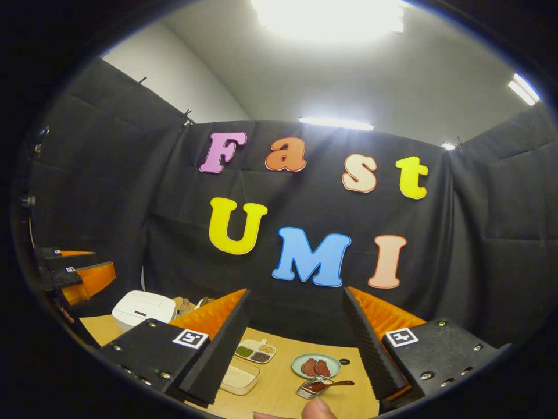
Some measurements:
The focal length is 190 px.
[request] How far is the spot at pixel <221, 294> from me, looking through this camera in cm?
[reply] 91.8
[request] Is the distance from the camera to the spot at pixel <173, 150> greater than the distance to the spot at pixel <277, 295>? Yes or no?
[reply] yes
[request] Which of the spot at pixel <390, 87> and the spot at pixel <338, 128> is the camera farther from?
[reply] spot at pixel <390, 87>
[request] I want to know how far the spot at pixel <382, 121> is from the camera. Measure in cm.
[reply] 250.6
